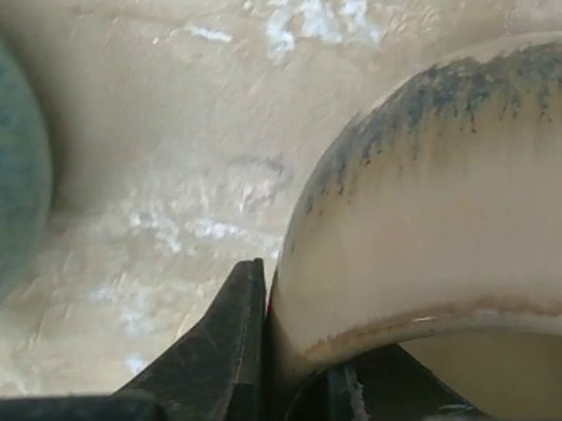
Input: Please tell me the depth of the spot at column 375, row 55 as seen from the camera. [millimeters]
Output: Somewhere near 171mm.
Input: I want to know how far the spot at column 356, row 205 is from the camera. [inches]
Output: Estimated at 3.9in.
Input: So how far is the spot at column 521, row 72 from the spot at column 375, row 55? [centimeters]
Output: approx 8.0cm
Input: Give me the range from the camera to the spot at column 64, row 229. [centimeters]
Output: Approximately 21.4cm.
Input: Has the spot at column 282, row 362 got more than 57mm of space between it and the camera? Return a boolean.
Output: True
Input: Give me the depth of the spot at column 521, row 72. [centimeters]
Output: 9.4cm.
